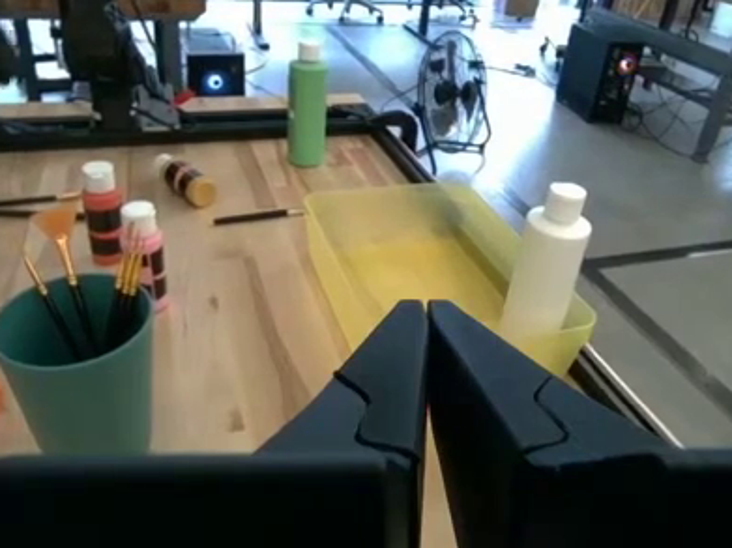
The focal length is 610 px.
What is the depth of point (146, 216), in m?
0.50
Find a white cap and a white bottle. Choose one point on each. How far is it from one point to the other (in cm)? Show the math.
White cap: at (98, 169), depth ≈ 55.4 cm
White bottle: at (556, 234), depth ≈ 44.9 cm
Gap in the image plane ≈ 39.2 cm
Depth gap = 55.4 − 44.9 = 10.5 cm
Straight-line distance = √(gap in the image plane² + depth gap²) = √(39.2² + 10.5²) = 40.6 cm
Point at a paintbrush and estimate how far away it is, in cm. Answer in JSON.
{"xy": [40, 287], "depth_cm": 36.3}
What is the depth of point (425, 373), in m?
0.09
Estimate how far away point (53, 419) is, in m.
0.33
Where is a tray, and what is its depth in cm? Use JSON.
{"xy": [410, 242], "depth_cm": 67.7}
